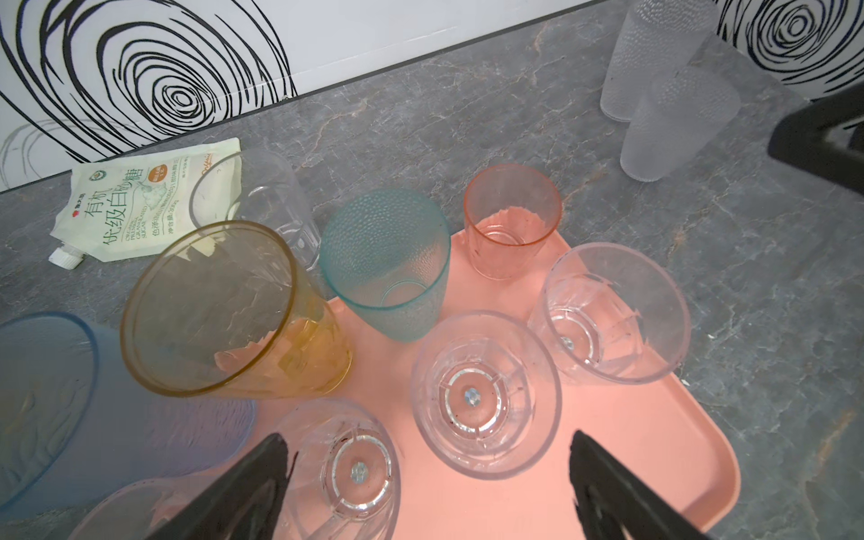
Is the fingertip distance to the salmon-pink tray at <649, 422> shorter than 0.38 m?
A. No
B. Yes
B
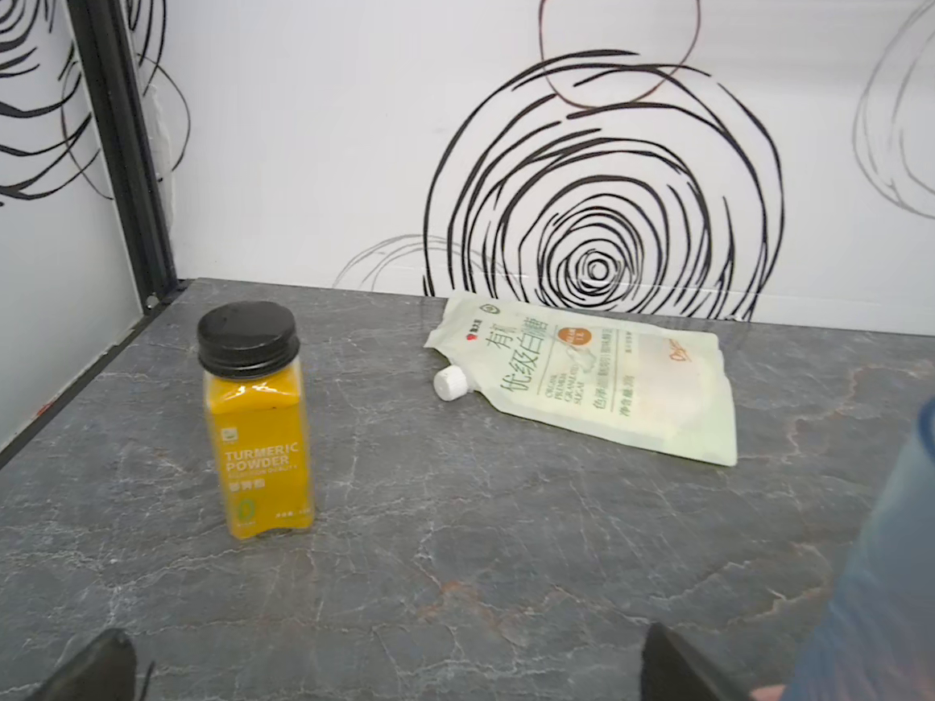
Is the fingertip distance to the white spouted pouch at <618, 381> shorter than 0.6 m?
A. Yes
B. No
A
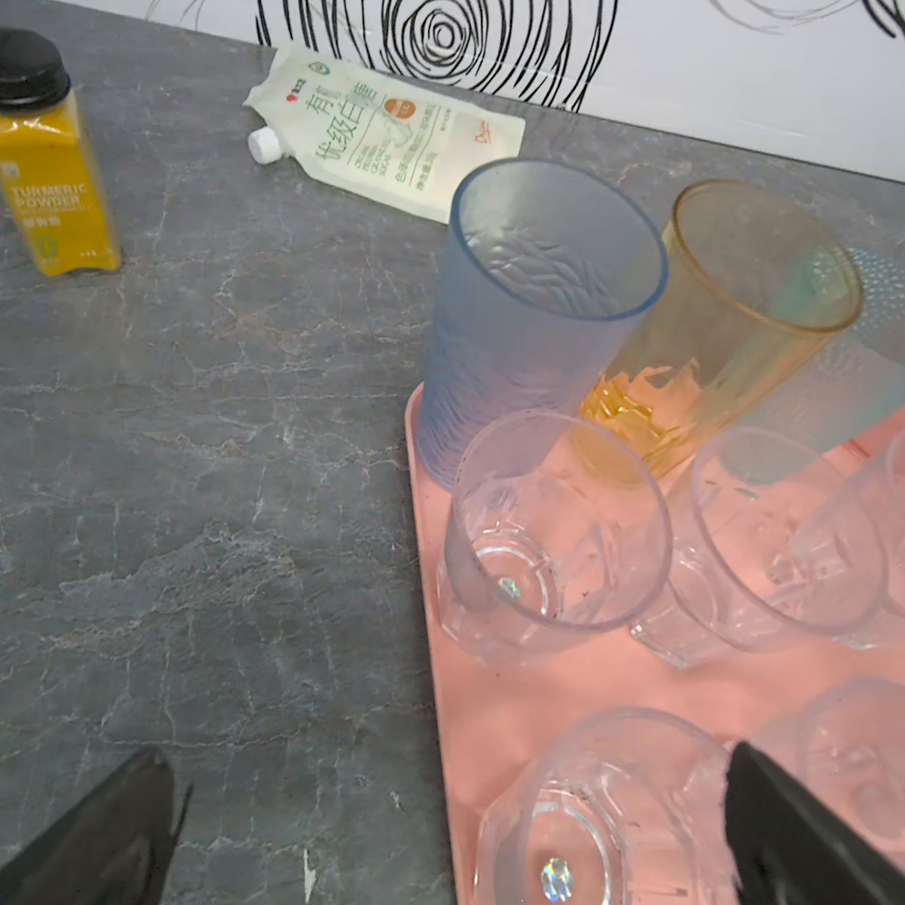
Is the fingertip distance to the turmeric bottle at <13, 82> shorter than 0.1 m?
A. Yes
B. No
B
